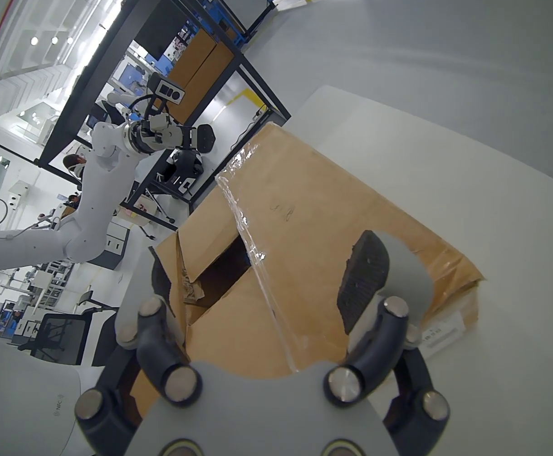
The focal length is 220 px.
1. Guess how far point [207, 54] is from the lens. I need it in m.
Estimated at 0.686 m.
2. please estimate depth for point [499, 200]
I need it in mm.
Looks like 225 mm.
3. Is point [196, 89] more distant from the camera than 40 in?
no
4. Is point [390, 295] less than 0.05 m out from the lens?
no
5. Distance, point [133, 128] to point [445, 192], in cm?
It comes to 55.3 cm.
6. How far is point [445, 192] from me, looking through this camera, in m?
0.264 m.
